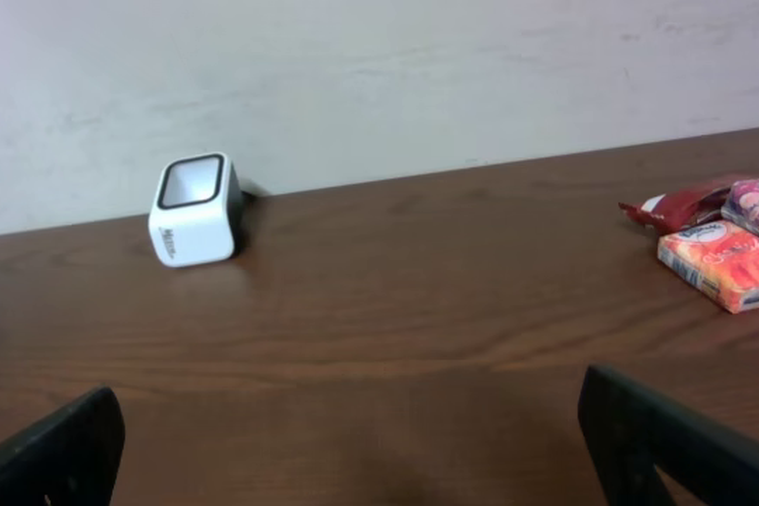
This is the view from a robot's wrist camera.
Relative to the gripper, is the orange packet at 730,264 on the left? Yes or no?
no
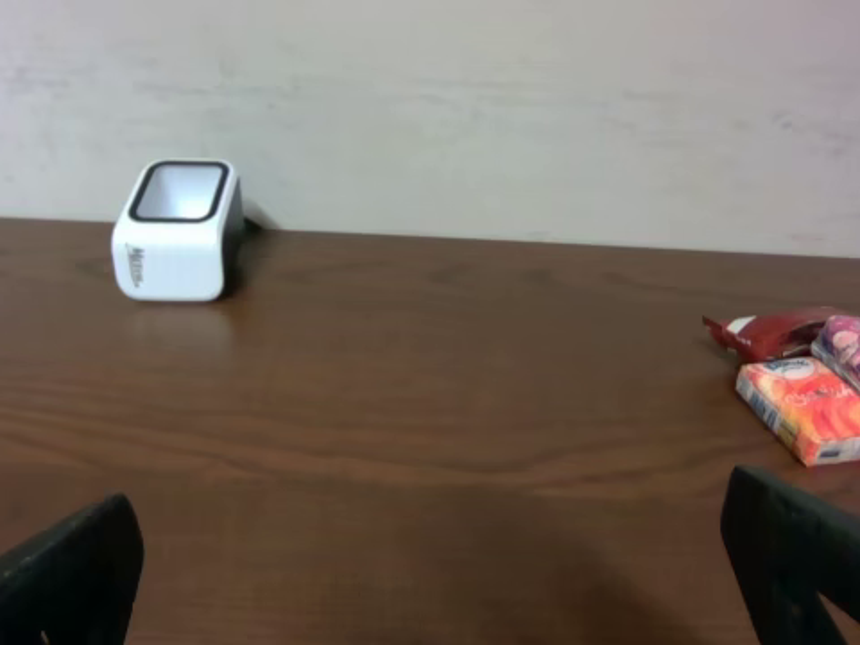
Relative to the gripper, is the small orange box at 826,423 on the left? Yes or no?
no
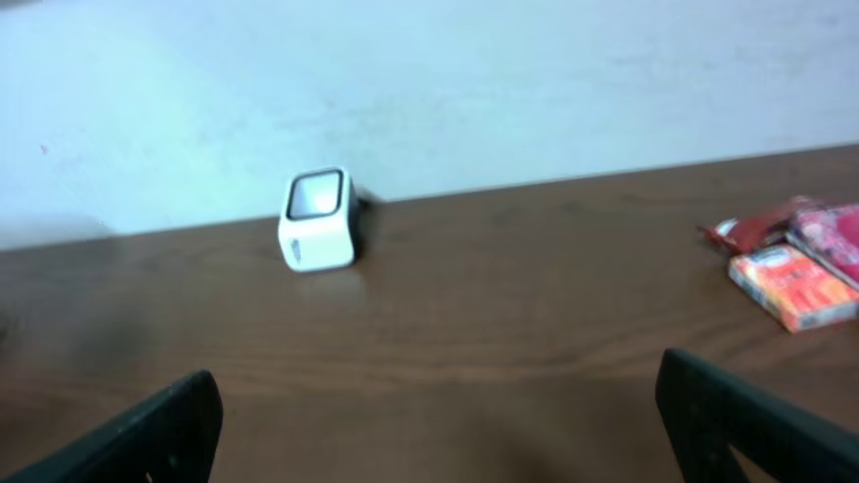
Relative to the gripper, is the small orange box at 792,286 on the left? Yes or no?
no
